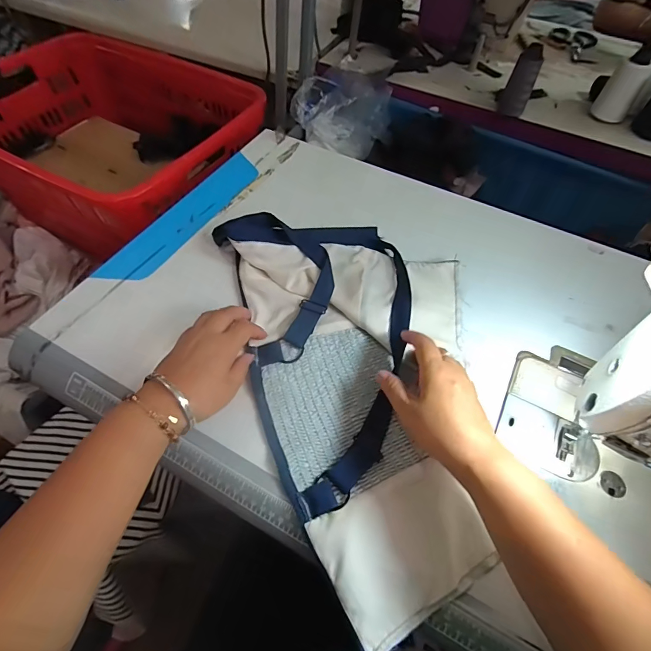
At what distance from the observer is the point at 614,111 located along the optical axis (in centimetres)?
72.8

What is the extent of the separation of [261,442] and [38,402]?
0.571m

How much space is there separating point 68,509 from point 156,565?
56.7 centimetres

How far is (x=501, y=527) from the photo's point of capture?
0.911 ft

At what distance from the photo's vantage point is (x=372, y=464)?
0.372 m

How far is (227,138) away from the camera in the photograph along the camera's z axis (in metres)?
0.724

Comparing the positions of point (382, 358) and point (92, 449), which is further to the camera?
point (382, 358)

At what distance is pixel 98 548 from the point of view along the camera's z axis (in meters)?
0.304

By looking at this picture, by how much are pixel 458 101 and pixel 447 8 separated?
0.813 ft

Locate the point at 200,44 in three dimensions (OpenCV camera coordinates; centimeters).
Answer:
(-32.6, -73.2, 102.0)

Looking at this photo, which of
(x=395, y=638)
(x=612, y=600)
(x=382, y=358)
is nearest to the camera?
(x=612, y=600)

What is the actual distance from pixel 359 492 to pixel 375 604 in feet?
0.277

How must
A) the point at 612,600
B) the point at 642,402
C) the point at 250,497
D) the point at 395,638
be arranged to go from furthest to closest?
the point at 250,497 → the point at 395,638 → the point at 642,402 → the point at 612,600

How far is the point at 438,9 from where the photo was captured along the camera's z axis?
2.817ft

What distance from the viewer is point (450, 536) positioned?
0.344 meters

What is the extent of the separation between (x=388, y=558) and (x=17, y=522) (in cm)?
28.5

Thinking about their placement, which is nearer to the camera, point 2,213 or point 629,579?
point 629,579

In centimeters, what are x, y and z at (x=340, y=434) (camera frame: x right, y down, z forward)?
(1.5, 10.9, 39.2)

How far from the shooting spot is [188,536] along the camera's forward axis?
765 millimetres

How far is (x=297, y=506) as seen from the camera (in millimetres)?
353

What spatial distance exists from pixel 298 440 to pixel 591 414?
255 millimetres

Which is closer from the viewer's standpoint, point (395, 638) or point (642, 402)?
point (642, 402)

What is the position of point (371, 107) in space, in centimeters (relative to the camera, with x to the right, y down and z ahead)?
(8.9, -42.4, 76.0)
